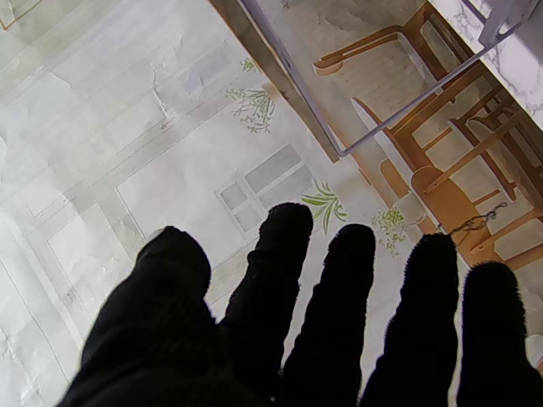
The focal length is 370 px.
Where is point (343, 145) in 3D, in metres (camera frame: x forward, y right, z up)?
(0.598, 0.117, 0.094)

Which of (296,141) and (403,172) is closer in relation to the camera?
(403,172)

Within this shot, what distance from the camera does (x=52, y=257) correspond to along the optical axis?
70.1cm

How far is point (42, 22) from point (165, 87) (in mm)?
318

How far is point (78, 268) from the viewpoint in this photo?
26.93 inches

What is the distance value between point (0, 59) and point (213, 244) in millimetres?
598

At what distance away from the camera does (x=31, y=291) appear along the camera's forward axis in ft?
2.344

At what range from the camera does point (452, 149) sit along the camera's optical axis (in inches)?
22.13

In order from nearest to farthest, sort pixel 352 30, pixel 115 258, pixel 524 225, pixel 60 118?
pixel 524 225 → pixel 352 30 → pixel 115 258 → pixel 60 118

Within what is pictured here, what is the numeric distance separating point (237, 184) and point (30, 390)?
554 millimetres

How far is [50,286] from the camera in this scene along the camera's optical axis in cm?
70.1

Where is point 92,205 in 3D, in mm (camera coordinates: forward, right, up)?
(686, -316, -4)

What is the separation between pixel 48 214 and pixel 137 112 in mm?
248

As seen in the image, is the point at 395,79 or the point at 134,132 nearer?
the point at 395,79

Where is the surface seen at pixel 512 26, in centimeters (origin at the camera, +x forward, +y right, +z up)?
(28.2, 19.1, 14.0)

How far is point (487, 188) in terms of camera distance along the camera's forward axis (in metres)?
0.551

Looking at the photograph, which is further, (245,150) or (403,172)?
(245,150)

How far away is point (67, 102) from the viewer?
730 mm

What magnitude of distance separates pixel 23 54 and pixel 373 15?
681 mm

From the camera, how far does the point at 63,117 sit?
72.7cm

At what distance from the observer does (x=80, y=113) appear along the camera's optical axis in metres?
0.719

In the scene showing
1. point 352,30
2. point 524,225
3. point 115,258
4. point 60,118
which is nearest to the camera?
point 524,225

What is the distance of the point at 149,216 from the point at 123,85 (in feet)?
0.822
